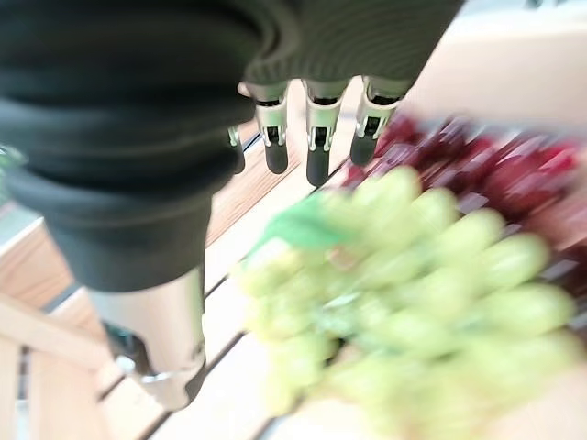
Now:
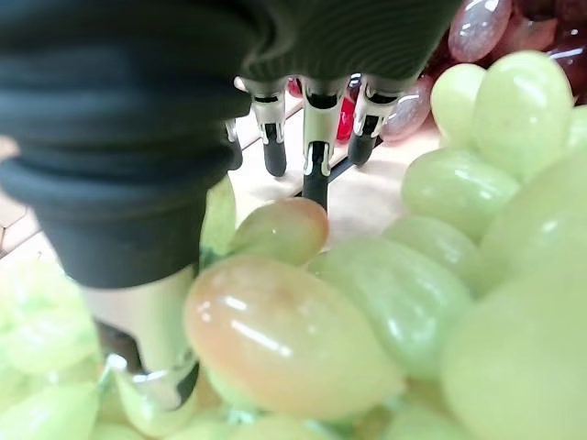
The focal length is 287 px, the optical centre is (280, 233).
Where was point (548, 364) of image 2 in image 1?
out of view
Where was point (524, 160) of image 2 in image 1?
[484, 353]
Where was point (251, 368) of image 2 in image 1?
out of view
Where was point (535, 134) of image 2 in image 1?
[487, 339]
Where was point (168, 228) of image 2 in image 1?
on the gripper
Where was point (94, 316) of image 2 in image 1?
on the gripper
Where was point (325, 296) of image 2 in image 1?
out of view
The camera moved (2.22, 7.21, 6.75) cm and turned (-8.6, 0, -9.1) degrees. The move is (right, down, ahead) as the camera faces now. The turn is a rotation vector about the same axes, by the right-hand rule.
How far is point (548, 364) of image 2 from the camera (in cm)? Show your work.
Same point in image 1: out of view, so can't triangulate
Depth by eye ≈ 5.2 cm
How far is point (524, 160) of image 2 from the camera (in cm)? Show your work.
Same point in image 1: (484, 353)
Lens distortion: small
Corrected for the turn = (484, 353) rotated by (8.6, 0, 9.1) degrees = (455, 334)
Parallax in y = 334 - 160 = 174 px
Pixels from centre = 334 - 233 = 101 px
Depth = (focal length * move down - pixels from centre * move ahead) / parallax = (287 * 7.21 - 101 * 6.75) / 174 = (2069.27 - 681.75) / 174 = 1387.52 / 174 = 8.0 cm
